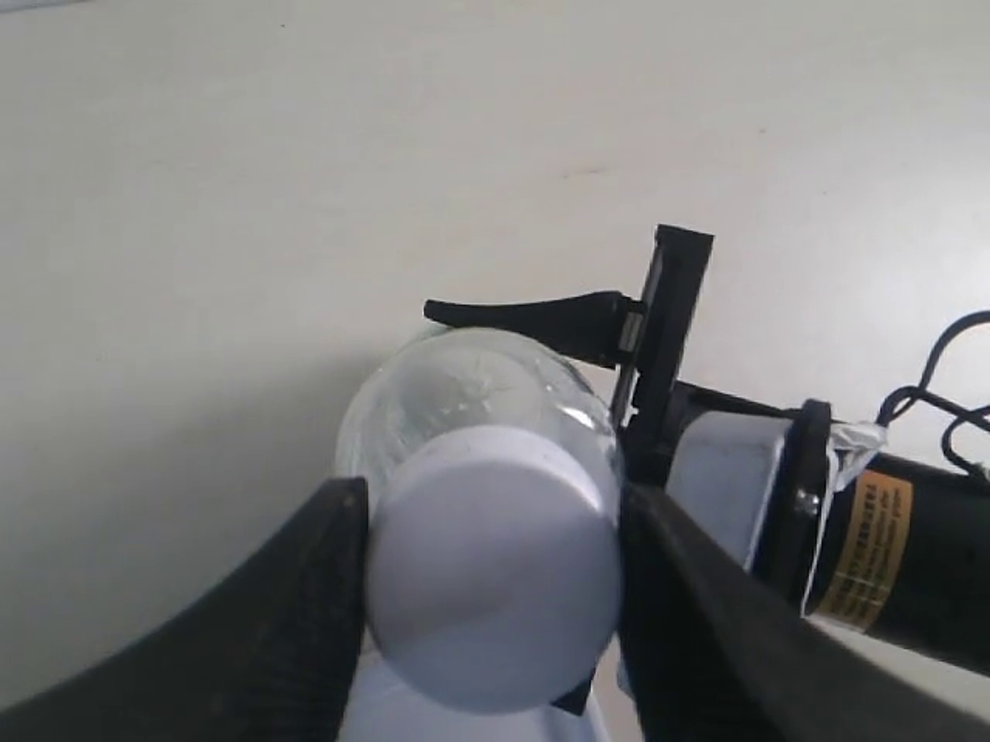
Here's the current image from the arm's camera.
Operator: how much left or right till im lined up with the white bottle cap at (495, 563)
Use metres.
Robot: Left by 0.001 metres
